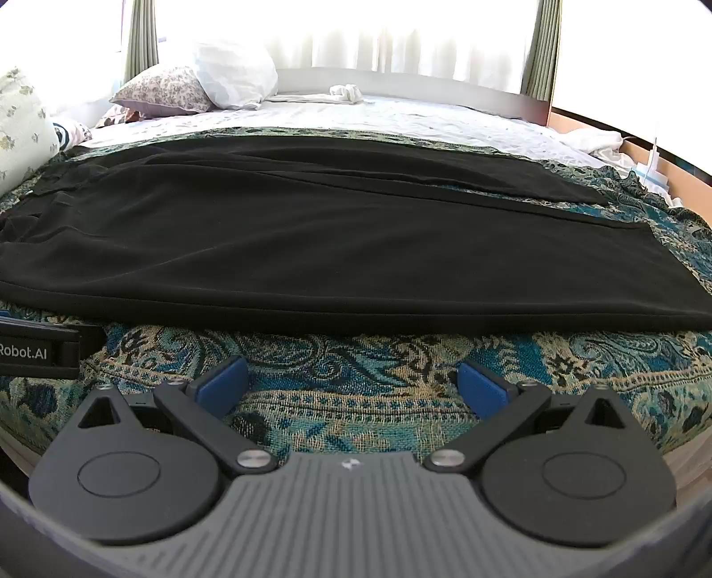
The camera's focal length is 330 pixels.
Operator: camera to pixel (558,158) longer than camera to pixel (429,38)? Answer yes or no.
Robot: No.
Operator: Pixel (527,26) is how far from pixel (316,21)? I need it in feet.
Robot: 3.7 ft.
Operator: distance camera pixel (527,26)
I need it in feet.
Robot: 3.9 ft.
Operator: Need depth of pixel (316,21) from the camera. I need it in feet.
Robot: 4.2 ft.
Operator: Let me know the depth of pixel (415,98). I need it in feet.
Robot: 4.9 ft.
